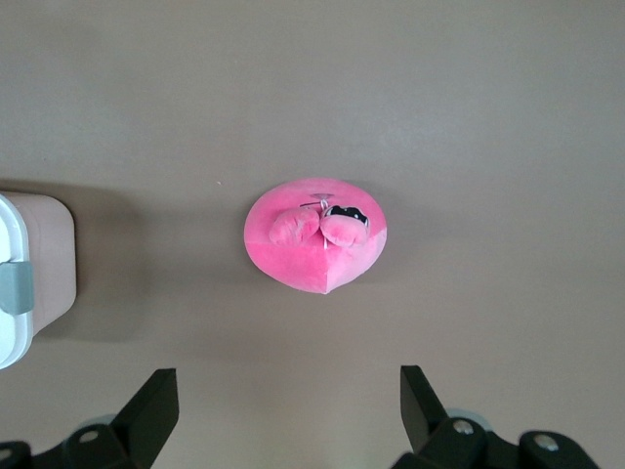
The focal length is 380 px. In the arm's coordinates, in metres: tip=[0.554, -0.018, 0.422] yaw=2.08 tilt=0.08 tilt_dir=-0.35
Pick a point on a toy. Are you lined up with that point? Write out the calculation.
Toy: pixel (315, 232)
Spot straight below the gripper: (317, 249)
Gap right in the picture ~ -0.001 m
Gap up in the picture ~ 0.023 m
Picture right, in the arm's axes = (cos(yaw), sin(yaw)) = (cos(2.08), sin(2.08)) = (-0.487, 0.873)
Picture up, in the arm's axes = (-sin(yaw), cos(yaw)) = (-0.873, -0.487)
Move = gap right * picture right + gap up * picture up = -0.001 * (-0.487, 0.873) + 0.023 * (-0.873, -0.487) = (-0.020, -0.012) m
Target = tip + move = (0.554, -0.018) + (-0.020, -0.012) = (0.534, -0.030) m
Distance to move = sqrt((-0.020)**2 + (-0.012)**2) = 0.023 m
Lined up (within 0.02 m)? 0.023 >= 0.02, so no
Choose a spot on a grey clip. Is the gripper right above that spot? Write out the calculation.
Grey clip: pixel (16, 274)
Spot straight below the gripper: (317, 249)
Gap right in the picture ~ -0.347 m
Gap up in the picture ~ -0.026 m
Picture right, in the arm's axes = (cos(yaw), sin(yaw)) = (cos(2.08), sin(2.08)) = (-0.487, 0.873)
Picture up, in the arm's axes = (-sin(yaw), cos(yaw)) = (-0.873, -0.487)
Move = gap right * picture right + gap up * picture up = -0.347 * (-0.487, 0.873) + (-0.026) * (-0.873, -0.487) = (0.192, -0.290) m
Target = tip + move = (0.554, -0.018) + (0.192, -0.290) = (0.746, -0.308) m
Distance to move = sqrt(0.192**2 + (-0.290)**2) = 0.348 m
Lined up (within 0.02 m)? 0.348 >= 0.02, so no
